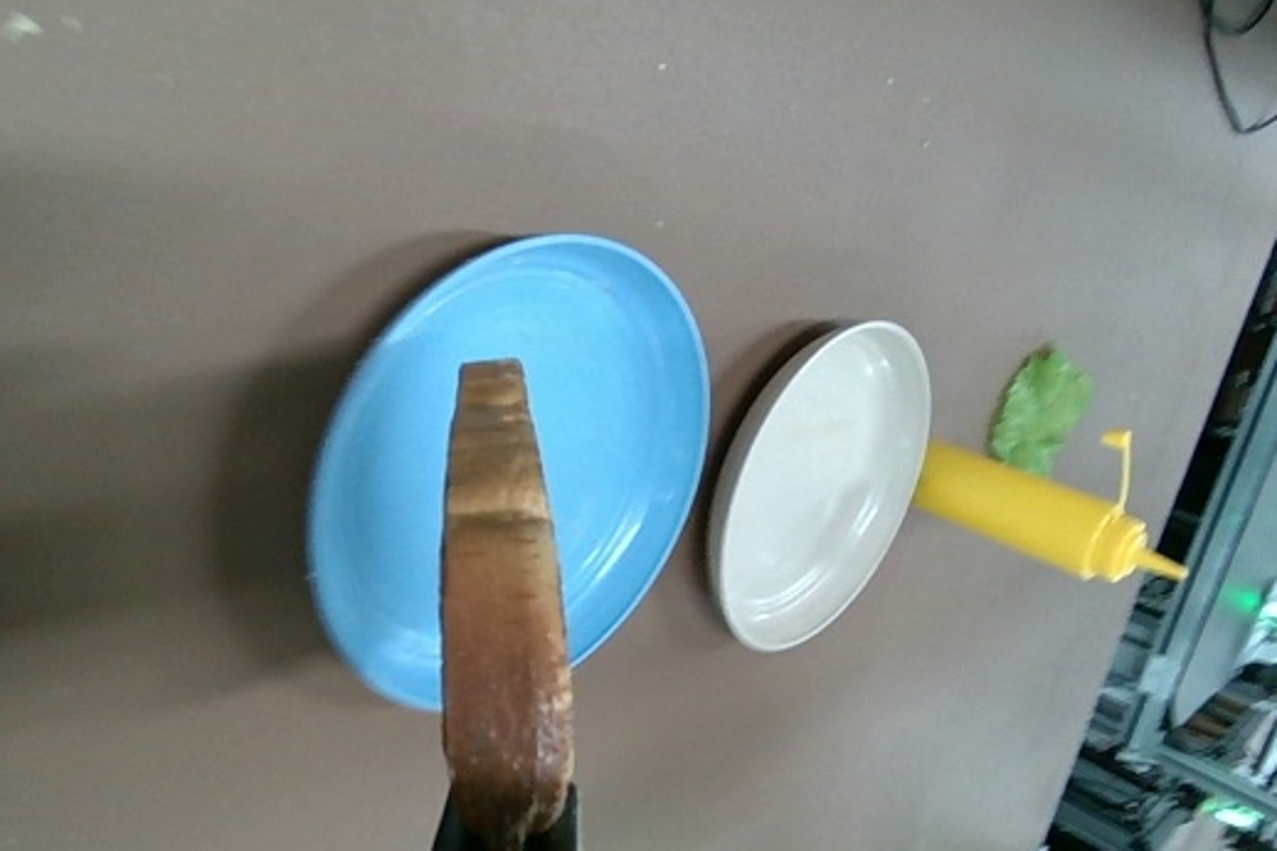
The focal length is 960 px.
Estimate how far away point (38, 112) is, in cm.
24.9
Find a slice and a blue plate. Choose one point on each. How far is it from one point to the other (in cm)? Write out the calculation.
Slice: at (506, 590), depth ≈ 14.8 cm
Blue plate: at (587, 368), depth ≈ 41.2 cm
Gap in the image plane ≈ 6.6 cm
Depth gap = 41.2 - 14.8 = 26.4 cm
Straight-line distance = sqrt(gap in the image plane^2 + depth gap^2) = sqrt(6.6^2 + 26.4^2) = 27.2 cm
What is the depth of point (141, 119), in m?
0.266
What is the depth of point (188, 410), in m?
0.304
